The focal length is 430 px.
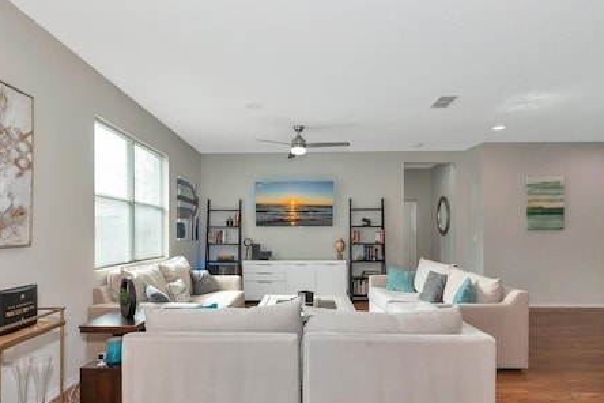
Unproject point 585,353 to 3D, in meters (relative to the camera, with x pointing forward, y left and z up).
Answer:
(4.54, -3.01, -1.62)

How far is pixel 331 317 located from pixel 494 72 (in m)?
3.06

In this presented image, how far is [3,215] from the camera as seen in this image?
2.67 meters

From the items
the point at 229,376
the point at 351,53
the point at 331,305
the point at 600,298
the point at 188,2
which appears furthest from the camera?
the point at 600,298

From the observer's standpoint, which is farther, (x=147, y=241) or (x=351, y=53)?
(x=147, y=241)

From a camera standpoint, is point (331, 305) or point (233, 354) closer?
point (233, 354)

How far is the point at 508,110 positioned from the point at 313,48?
3140 millimetres

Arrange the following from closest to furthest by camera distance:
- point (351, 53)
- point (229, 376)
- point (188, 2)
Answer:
point (229, 376) < point (188, 2) < point (351, 53)

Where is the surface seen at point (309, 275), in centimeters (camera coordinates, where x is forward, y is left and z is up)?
(740, -13, -131)

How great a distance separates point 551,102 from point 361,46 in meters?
2.90

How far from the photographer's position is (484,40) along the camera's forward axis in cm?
347

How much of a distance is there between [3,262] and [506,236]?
7.16m

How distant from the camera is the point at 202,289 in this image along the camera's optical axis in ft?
18.5

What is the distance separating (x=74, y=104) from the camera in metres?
3.64

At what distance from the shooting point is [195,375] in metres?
2.18

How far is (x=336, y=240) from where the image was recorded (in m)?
7.94

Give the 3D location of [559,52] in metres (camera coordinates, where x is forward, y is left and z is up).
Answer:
(3.71, -2.12, 1.21)

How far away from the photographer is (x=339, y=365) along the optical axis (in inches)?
86.3

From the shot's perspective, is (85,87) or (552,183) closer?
(85,87)

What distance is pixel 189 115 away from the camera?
5496 mm

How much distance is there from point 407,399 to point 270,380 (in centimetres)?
72

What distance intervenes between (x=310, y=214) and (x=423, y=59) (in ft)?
14.6

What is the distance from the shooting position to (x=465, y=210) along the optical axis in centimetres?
809
